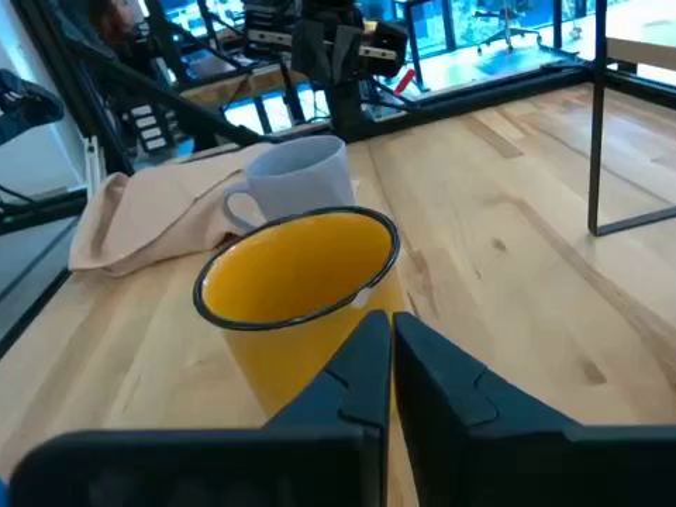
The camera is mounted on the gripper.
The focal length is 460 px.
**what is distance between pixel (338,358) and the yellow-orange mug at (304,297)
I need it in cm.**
23 cm or so.

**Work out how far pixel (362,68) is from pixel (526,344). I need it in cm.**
Roughly 40 cm.

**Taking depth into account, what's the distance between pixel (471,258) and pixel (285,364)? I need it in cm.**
The distance is about 21 cm.

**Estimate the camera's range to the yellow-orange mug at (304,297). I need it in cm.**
About 30 cm.

